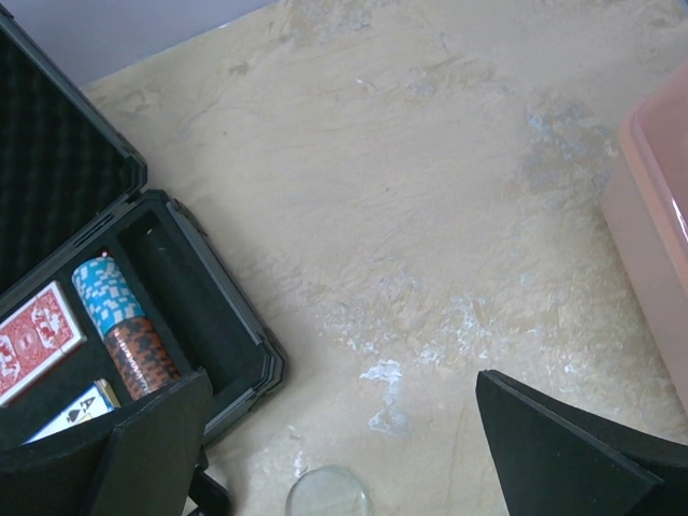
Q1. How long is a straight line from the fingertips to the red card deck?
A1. Approx. 14.2 inches.

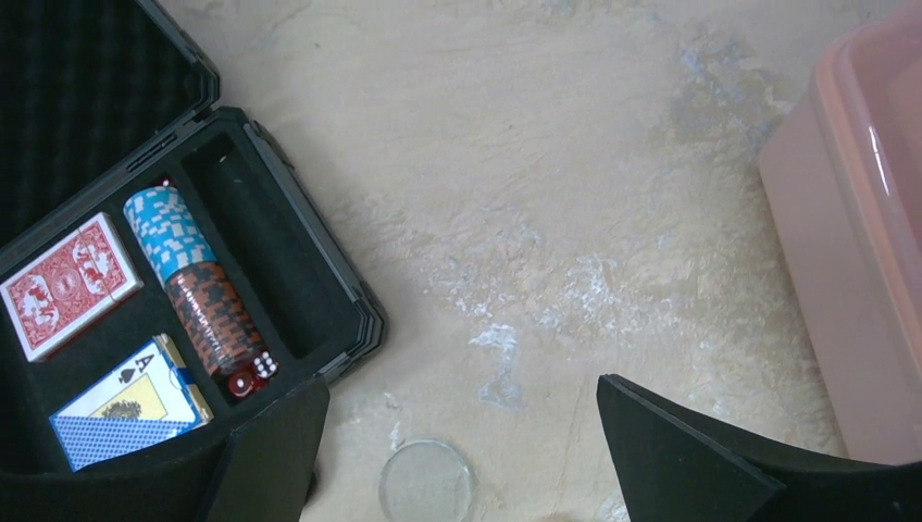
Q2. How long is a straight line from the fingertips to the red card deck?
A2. Approx. 12.8 inches.

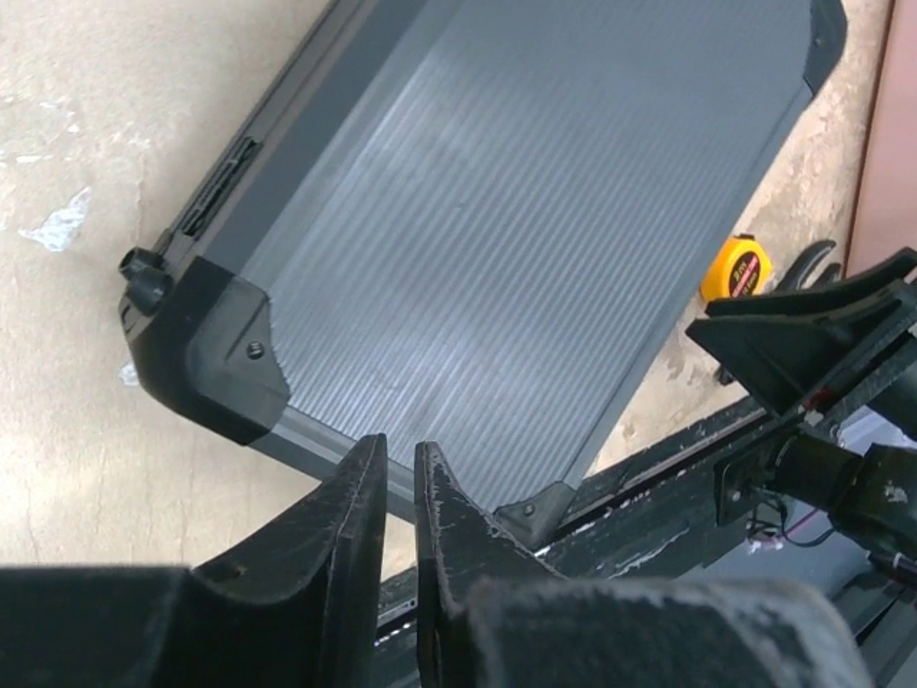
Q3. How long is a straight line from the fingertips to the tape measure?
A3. Approx. 16.4 inches.

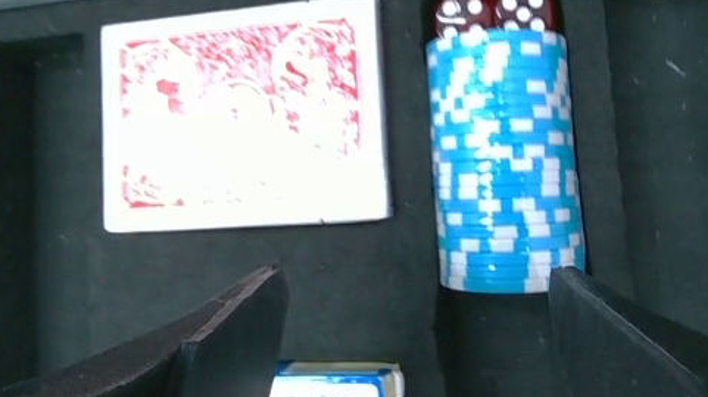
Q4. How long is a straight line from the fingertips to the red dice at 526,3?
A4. Approx. 3.2 inches.

